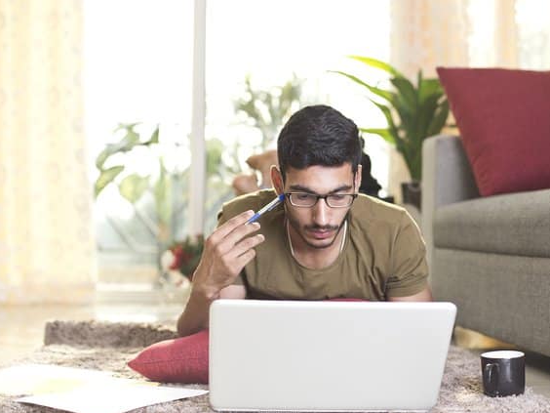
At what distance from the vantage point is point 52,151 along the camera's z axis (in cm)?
478

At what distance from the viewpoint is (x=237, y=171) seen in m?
4.98

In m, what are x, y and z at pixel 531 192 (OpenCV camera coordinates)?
(0.72, -0.04, 2.63)

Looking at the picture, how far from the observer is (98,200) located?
16.4 feet

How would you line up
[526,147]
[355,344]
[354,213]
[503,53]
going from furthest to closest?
[503,53]
[526,147]
[354,213]
[355,344]

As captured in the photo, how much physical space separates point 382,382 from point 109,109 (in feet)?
11.6

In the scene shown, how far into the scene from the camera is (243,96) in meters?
5.00

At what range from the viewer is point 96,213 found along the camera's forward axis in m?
5.01

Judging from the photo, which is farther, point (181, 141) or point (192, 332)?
point (181, 141)

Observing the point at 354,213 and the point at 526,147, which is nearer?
the point at 354,213

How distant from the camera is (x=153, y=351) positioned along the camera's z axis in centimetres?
220

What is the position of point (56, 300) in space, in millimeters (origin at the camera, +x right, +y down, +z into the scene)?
(-1095, 468, 4741)

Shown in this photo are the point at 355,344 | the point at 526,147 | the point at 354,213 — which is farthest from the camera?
the point at 526,147

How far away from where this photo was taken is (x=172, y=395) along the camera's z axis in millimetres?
1935

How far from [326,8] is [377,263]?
10.1 feet

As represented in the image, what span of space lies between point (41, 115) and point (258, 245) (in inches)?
114

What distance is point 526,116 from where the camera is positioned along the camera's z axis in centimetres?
304

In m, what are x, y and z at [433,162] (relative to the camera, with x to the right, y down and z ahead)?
(0.56, -0.16, 3.32)

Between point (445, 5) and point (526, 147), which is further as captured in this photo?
point (445, 5)

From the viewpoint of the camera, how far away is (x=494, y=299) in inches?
107

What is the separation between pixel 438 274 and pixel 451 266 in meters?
0.18

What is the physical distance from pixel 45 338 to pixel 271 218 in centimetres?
108

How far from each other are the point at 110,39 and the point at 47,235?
1106 mm
